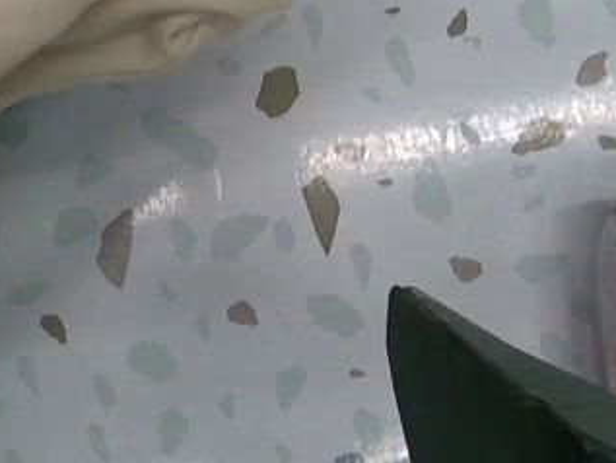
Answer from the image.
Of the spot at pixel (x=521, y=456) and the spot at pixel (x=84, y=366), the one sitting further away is the spot at pixel (x=84, y=366).
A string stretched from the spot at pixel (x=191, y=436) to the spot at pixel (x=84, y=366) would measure 1.8 in.
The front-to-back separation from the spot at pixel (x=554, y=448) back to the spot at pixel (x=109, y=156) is 7.1 in.
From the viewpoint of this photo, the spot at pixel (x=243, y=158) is 10.5 in away.
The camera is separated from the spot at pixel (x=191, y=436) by 10.6 in.
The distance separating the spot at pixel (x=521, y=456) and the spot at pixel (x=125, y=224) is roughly 7.8 in.
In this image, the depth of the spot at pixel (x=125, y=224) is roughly 10.5 in.
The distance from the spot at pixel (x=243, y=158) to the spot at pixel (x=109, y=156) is 1.9 in.
